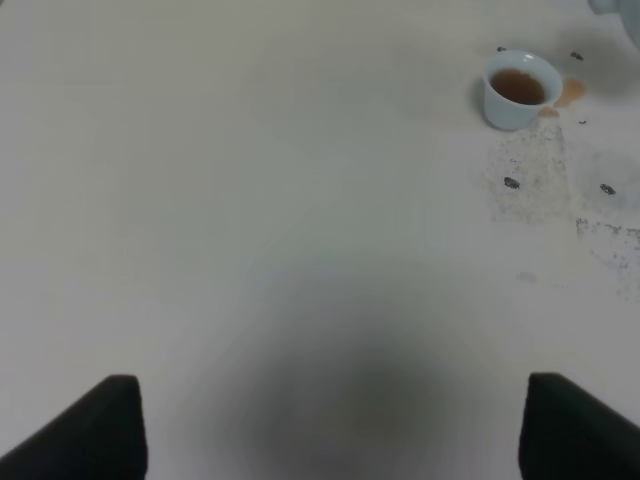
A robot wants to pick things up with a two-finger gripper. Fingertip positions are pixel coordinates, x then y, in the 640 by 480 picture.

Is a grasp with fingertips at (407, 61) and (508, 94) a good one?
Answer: No

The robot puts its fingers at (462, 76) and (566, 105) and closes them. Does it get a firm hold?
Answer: Yes

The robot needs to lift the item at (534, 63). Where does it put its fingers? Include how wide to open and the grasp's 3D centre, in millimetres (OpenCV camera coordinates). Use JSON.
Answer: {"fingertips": [[463, 83], [561, 122]], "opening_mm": 81, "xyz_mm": [145, -110, 478]}

